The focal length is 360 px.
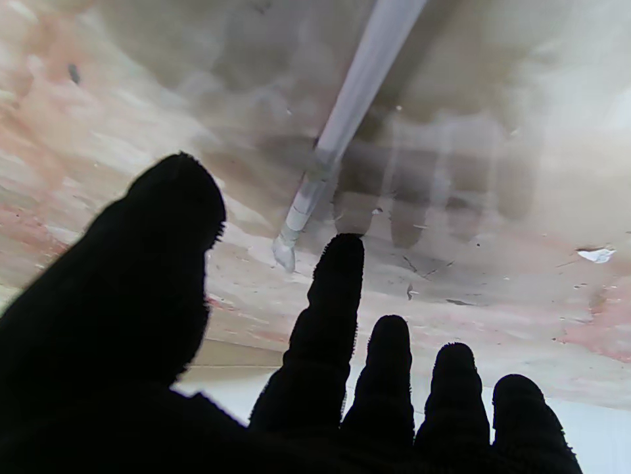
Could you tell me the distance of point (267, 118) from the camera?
105 millimetres

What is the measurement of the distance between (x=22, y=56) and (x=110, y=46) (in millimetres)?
31

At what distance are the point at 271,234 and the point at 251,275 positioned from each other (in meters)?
0.07

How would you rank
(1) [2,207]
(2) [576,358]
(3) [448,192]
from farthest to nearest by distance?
(2) [576,358], (1) [2,207], (3) [448,192]

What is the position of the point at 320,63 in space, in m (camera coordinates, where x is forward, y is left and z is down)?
(0.085, -0.001, -0.040)

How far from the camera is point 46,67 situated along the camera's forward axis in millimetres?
109

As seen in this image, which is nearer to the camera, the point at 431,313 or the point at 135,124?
the point at 135,124

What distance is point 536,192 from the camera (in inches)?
4.16

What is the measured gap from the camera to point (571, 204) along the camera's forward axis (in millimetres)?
106

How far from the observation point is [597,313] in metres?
0.18

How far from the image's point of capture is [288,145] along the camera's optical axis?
0.11m

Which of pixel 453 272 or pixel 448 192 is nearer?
pixel 448 192

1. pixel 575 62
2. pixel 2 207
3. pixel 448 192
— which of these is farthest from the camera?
pixel 2 207

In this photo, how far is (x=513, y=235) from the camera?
13.0 cm

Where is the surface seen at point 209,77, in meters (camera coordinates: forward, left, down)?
(0.097, 0.027, -0.041)

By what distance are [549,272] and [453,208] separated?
0.07 meters

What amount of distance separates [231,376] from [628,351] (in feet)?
1.59

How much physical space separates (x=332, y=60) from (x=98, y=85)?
72mm

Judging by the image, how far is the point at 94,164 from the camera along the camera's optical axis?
0.15 metres

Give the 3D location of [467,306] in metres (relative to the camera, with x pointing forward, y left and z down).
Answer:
(0.211, -0.093, 0.043)

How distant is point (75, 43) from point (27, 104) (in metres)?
0.04

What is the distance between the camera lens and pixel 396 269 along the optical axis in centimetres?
18.4
